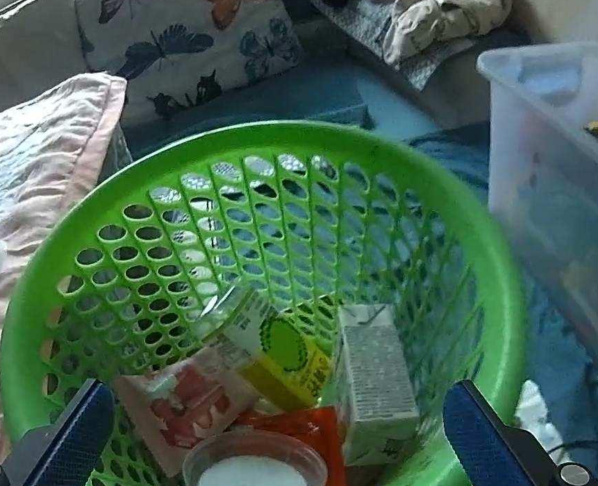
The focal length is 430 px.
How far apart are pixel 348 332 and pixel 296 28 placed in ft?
3.707

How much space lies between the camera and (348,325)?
31.2 cm

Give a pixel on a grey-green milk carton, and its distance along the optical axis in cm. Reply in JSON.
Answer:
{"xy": [373, 373], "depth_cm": 27.3}

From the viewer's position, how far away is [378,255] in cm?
31.1

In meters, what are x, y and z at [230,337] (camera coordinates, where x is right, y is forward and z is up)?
(-0.051, 0.313, -0.071)

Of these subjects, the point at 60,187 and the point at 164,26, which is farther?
the point at 164,26

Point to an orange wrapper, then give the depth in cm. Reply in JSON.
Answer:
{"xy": [328, 443], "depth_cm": 29.8}

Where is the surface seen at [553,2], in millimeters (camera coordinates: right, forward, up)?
(492, 621, 468)

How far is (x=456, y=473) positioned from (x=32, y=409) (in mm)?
188

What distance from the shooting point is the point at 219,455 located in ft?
0.892

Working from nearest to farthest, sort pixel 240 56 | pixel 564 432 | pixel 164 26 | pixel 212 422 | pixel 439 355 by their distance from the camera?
1. pixel 439 355
2. pixel 212 422
3. pixel 564 432
4. pixel 164 26
5. pixel 240 56

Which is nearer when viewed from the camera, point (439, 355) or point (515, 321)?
point (515, 321)

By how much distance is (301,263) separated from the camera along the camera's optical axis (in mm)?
366

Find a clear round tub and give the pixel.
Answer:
(255, 484)

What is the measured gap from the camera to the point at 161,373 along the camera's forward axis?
29.8 cm

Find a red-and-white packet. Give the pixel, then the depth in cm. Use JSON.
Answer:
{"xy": [192, 408], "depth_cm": 28.9}

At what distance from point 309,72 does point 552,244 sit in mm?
851

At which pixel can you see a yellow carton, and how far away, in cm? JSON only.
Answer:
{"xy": [276, 346], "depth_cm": 32.6}

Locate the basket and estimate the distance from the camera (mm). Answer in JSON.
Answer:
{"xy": [32, 262], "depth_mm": 221}

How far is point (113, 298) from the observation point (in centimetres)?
27.5

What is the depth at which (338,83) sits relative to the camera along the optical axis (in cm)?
104.2

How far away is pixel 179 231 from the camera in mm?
310

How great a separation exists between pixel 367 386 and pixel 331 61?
1092mm
